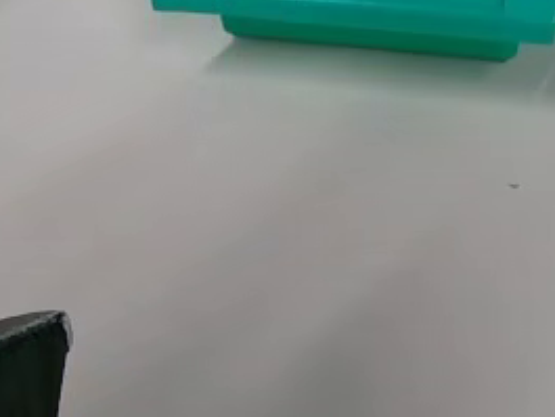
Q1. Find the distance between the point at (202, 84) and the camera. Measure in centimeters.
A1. The camera is 28.0 centimeters from the point at (202, 84).

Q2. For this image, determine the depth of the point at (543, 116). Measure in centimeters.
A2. About 24.4 centimeters from the camera.

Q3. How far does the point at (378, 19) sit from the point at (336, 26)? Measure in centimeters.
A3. Close to 1.3 centimeters.

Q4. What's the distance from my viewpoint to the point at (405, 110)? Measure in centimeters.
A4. Approximately 25.6 centimeters.

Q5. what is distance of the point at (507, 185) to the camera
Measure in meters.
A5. Close to 0.226 meters.

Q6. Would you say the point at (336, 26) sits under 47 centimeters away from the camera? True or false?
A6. true

